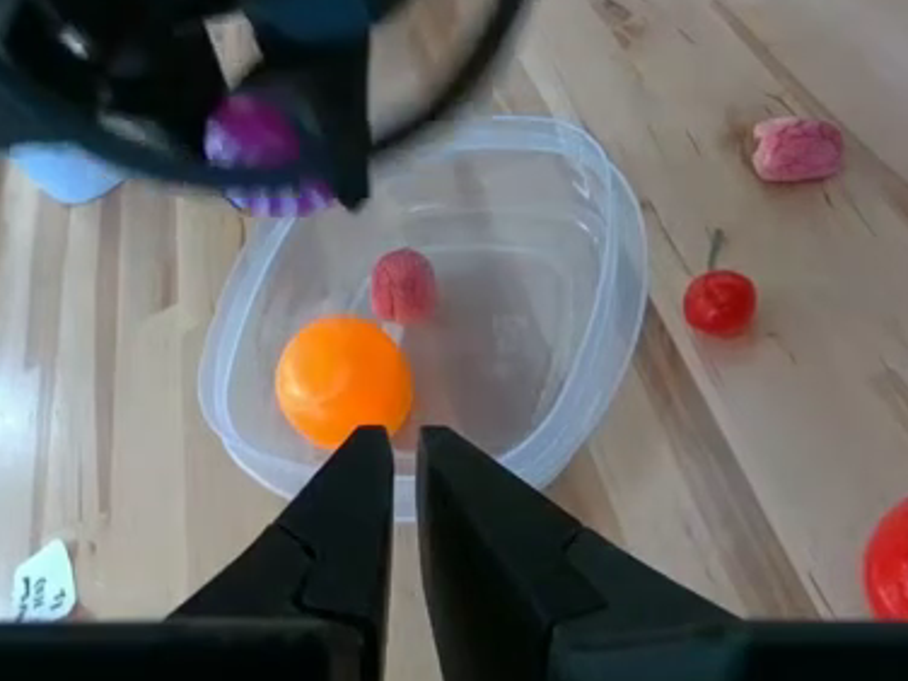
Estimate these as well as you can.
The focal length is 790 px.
The container @ (508,201) and the orange ball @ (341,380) differ in distance from the gripper's fingertips, and the farther object is the container.
To place the red fruit @ (720,290) at the orange ball, the robot would have to move it horizontally to the left in the image.
